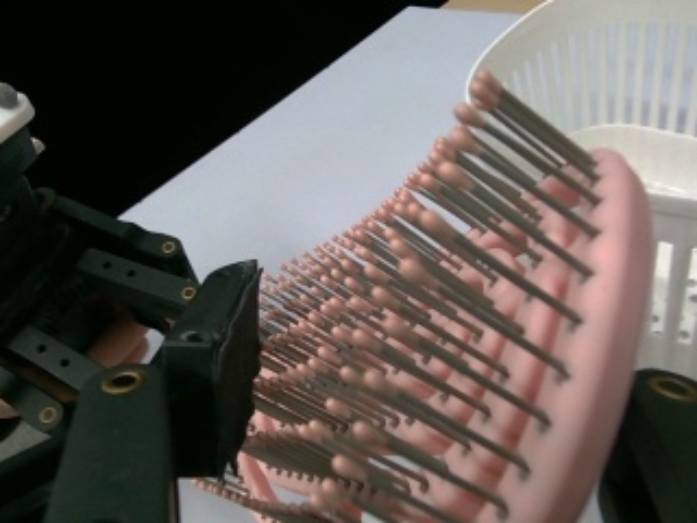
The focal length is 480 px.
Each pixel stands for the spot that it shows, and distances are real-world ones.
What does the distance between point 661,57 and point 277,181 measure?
271mm

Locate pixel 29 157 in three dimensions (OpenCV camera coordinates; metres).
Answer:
(-0.105, -0.034, 0.148)

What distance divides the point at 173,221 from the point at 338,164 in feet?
0.535

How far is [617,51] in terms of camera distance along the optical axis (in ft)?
0.729

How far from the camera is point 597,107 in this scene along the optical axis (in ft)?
0.808

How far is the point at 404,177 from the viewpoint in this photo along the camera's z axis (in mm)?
338

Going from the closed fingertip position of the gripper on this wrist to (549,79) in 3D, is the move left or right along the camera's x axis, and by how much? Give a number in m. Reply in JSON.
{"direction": "right", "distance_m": 0.095}

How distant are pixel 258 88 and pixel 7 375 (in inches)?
38.14

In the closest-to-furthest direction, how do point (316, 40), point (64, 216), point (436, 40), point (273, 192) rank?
point (64, 216) → point (273, 192) → point (436, 40) → point (316, 40)

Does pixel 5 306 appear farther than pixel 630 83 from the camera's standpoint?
No

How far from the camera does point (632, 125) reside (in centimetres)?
24.4

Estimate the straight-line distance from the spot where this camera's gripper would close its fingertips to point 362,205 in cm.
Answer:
22.7

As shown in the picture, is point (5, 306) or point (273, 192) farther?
point (273, 192)

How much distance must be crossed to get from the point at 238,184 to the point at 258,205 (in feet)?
0.159

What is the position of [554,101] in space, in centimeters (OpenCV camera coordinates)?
(10.2, -8.0, 24.1)

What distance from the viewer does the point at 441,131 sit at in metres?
0.359

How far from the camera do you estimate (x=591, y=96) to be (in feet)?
0.796

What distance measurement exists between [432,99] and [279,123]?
0.155 m

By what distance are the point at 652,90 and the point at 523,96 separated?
56mm

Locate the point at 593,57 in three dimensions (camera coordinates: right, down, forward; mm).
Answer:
(115, -96, 229)

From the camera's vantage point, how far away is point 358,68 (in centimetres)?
48.0

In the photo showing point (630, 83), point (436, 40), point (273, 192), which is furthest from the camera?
point (436, 40)

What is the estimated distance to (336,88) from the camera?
46.9cm

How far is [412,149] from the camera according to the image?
14.05 inches

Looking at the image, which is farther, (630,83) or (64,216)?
(630,83)

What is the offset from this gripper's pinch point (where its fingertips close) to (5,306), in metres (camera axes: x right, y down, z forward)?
(-0.115, 0.008, 0.036)
